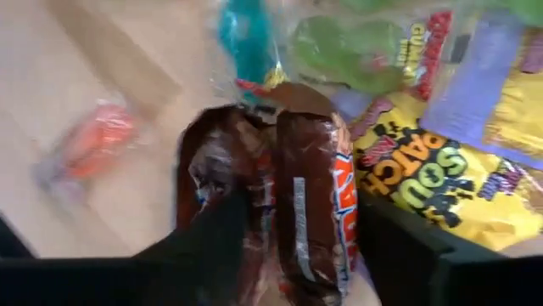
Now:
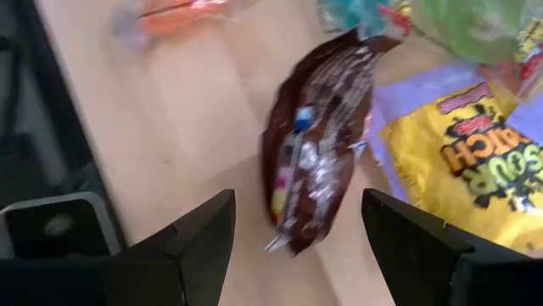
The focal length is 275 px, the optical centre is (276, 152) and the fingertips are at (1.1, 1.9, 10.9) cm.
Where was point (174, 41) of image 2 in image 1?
[105, 177]
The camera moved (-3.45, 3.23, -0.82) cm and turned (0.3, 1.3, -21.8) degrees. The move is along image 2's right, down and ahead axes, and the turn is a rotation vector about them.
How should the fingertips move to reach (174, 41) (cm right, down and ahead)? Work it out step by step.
Same point in image 1: (105, 177)
Lens distortion: small
With the camera's turn undone = (105, 177) rotated by (-0.3, -1.3, 21.8) degrees = (99, 111)
Shift in x = 99 − 174 = -75 px
Pixels from centre = 99 − 276 = -177 px
Depth = (focal length × move right − pixels from centre × move ahead) / shift = (275 × (-3.45) − (-177) × (-0.82)) / (-75) = (-948.75 − 145.14) / (-75) = -1093.89 / (-75) = 14.6 cm
Right of the camera = (x − centre x) × depth / focal length = (174 − 276) × 14.6 / 275 = -5.4 cm
Down from the camera = (y − centre y) × depth / focal length = (41 − 152) × 14.6 / 275 = -5.9 cm
Offset = (right, down, depth) − fingertips = (-5.4, -5.9, 14.6) − (1.1, 1.9, 10.9) = (-6.5, -7.8, 3.7) cm
Would the fingertips close on that exact spot? no
